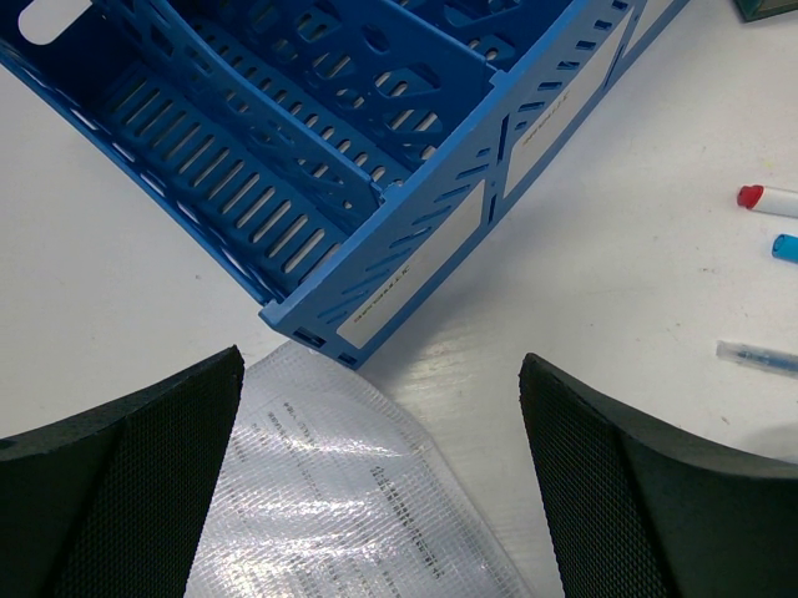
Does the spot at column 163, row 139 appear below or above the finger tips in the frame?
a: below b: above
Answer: b
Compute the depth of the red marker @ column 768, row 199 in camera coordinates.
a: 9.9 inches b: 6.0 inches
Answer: a
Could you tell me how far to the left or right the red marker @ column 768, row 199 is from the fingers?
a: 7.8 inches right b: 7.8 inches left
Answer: a
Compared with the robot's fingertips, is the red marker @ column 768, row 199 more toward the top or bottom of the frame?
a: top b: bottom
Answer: a
